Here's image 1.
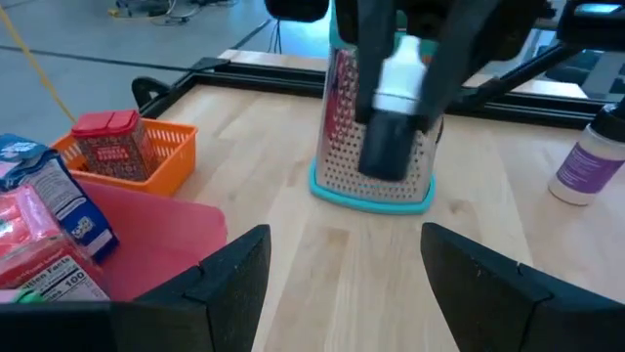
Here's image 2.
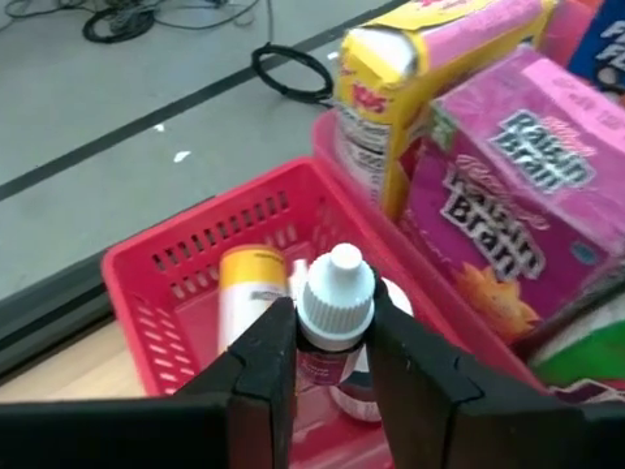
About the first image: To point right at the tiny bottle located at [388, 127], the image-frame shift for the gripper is up.
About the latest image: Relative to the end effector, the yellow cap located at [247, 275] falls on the left.
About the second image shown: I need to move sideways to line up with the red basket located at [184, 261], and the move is 6.4 cm left.
